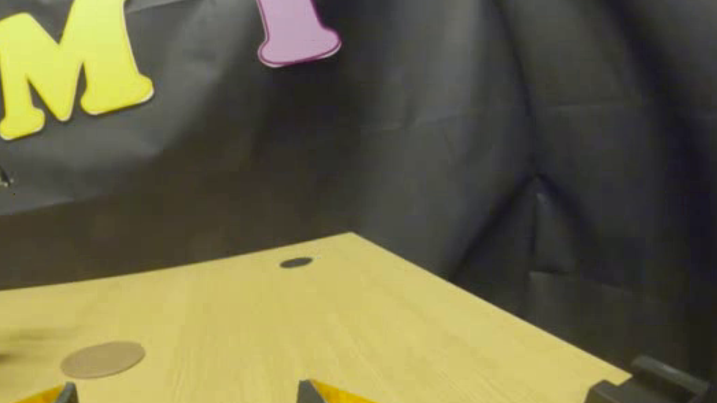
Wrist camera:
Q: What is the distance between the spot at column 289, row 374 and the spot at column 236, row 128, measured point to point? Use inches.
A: roughly 21.4 in
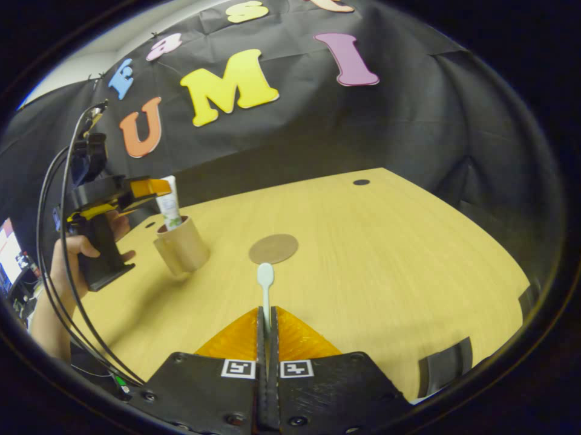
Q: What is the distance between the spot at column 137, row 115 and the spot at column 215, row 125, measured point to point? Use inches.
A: roughly 19.8 in
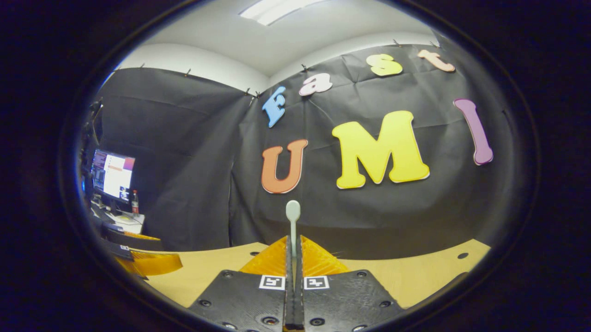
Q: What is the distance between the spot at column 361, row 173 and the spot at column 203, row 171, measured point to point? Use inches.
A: roughly 36.7 in
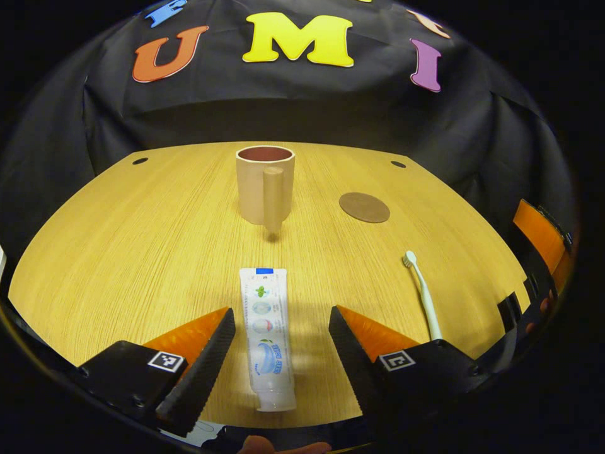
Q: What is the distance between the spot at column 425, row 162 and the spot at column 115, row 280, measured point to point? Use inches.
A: roughly 38.1 in
